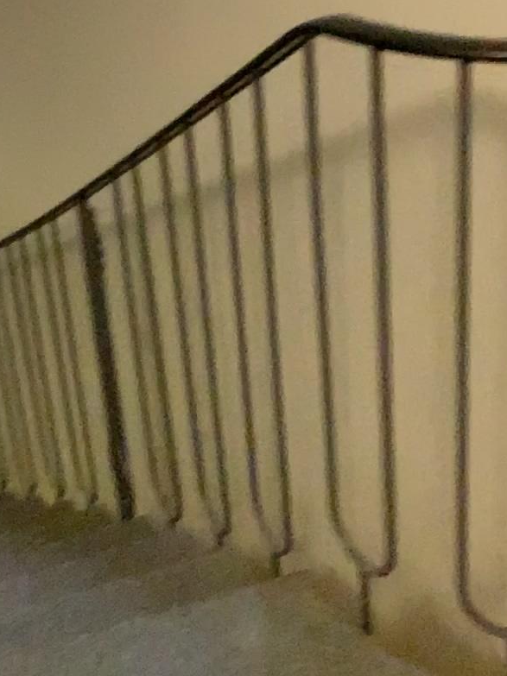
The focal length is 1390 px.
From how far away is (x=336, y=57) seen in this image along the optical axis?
2241 millimetres

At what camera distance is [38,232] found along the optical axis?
3.75 metres

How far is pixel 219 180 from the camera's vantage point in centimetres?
238

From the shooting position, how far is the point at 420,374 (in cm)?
239

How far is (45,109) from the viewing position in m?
3.60

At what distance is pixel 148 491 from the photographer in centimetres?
358

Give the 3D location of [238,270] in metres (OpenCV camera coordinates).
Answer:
(-0.03, -0.14, 2.90)

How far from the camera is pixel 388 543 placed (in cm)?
209

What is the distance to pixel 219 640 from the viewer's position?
209cm

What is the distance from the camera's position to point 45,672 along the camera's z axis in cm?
208
